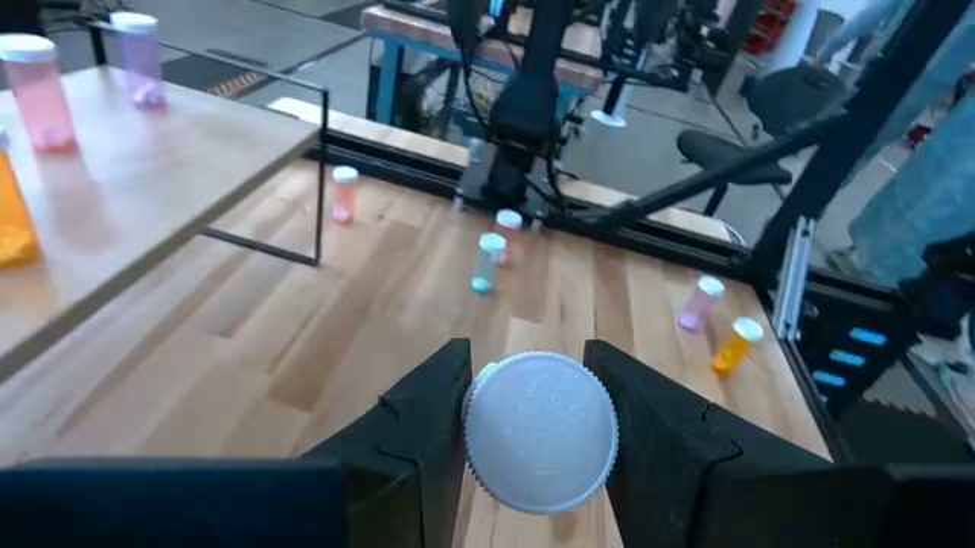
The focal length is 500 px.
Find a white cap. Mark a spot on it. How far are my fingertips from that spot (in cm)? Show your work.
Where the fingertips would meet: at (536, 364), depth ≈ 11.0 cm
White cap: at (540, 416), depth ≈ 8.3 cm
Forward = object depth - fingertip depth = 8.3 - 11.0 = -2.7 cm
Right of the fingertips ≈ -0.2 cm
Down from the fingertips ≈ 0.4 cm
Total distance = √(forward² + right² + down²) = √((-2.7)² + (-0.2)² + 0.4²) = 2.7 cm
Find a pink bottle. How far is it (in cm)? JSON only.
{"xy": [28, 52], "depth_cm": 27.6}
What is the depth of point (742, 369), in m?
0.525
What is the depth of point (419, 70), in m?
2.082
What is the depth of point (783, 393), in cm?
50.8
